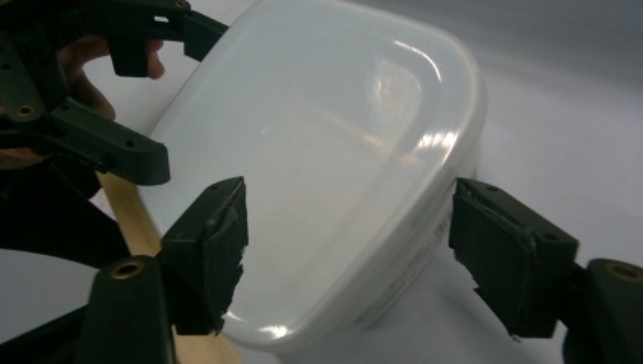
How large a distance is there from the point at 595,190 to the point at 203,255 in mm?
140

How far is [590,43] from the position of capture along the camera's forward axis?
0.14m

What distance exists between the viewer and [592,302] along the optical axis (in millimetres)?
59

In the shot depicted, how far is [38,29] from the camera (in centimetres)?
14.4

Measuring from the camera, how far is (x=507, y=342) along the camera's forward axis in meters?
0.12

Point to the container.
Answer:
(326,143)

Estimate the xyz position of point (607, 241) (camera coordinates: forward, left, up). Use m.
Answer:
(0.116, -0.102, -0.021)

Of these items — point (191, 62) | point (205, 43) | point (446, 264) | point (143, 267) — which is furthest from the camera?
point (191, 62)

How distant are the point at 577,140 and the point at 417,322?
0.322ft

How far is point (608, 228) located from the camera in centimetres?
11.7

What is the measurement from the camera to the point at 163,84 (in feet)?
0.98

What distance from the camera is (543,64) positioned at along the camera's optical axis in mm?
151

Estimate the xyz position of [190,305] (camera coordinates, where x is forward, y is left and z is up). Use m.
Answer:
(0.066, 0.026, -0.025)

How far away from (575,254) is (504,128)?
0.313 feet

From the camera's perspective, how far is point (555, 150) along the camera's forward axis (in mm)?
134

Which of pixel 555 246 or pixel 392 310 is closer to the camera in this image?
pixel 555 246

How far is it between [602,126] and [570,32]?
0.05 meters
